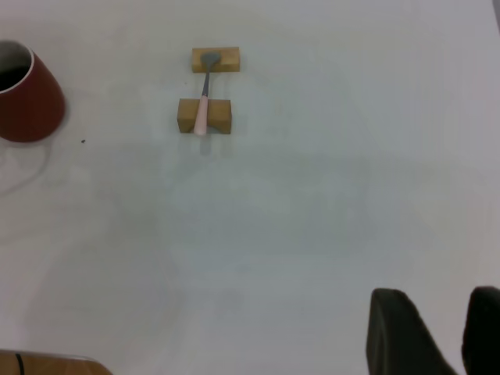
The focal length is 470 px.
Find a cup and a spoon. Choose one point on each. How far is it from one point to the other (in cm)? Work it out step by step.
Cup: pixel (27, 97), depth ≈ 51.9 cm
Spoon: pixel (204, 97), depth ≈ 55.3 cm
Offset across the image ≈ 18.8 cm
Depth offset = 55.3 - 51.9 = 3.4 cm
Straight-line distance = √(offset across the image² + depth offset²) = √(18.8² + 3.4²) = 19.1 cm
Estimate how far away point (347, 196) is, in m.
0.527
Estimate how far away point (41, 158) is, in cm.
54.7
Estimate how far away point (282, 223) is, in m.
0.510
